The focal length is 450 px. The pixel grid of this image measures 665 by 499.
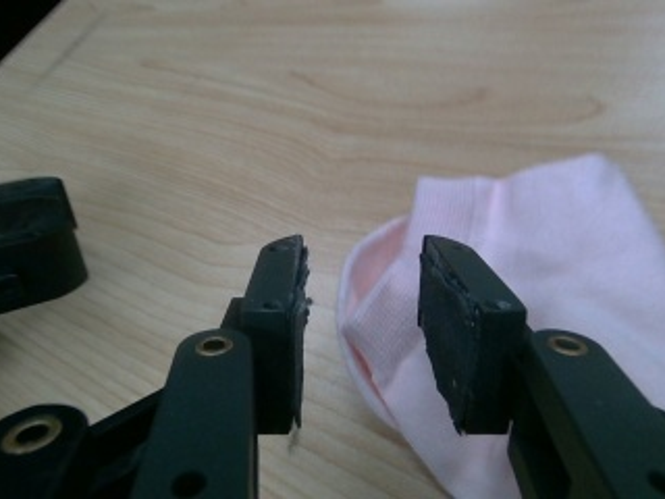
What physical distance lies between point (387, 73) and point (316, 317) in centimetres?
11.9

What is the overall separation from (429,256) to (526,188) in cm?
5.9

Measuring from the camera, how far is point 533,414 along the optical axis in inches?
2.64

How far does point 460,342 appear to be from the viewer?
7.7cm

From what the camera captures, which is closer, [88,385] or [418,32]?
[88,385]

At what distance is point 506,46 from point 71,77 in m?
0.275

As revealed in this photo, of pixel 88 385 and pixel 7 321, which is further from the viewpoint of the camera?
pixel 7 321

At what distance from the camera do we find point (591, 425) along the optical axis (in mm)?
53

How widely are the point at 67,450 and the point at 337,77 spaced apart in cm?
19.6

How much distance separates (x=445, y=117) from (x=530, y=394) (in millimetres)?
138

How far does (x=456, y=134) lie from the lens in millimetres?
175

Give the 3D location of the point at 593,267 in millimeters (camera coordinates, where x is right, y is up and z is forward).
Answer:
(64, -4, 111)

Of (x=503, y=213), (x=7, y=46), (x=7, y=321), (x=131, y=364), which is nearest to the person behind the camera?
(x=503, y=213)

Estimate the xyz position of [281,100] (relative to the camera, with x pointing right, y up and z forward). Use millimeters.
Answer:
(-25, 72, 219)

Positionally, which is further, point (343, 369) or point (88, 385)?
point (88, 385)

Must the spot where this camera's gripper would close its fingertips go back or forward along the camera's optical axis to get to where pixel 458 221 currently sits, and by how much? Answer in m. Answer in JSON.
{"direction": "forward", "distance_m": 0.019}

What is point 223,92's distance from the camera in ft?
0.781

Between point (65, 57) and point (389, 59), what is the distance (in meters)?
0.252

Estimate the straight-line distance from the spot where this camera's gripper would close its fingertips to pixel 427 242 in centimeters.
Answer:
2.1

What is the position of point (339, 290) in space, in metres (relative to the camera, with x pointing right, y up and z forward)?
(0.002, -0.013, 0.145)

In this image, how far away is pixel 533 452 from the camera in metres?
0.067

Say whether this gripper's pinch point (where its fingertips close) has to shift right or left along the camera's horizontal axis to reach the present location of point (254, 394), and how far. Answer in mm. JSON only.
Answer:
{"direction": "left", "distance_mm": 18}

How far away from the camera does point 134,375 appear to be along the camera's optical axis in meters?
0.164

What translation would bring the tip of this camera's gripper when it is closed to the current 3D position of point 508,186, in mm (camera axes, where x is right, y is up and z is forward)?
(47, 26, 28)

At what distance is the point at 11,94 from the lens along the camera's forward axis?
319mm

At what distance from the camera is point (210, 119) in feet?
0.750

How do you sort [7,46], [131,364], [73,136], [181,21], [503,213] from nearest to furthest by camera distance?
[503,213]
[131,364]
[73,136]
[181,21]
[7,46]
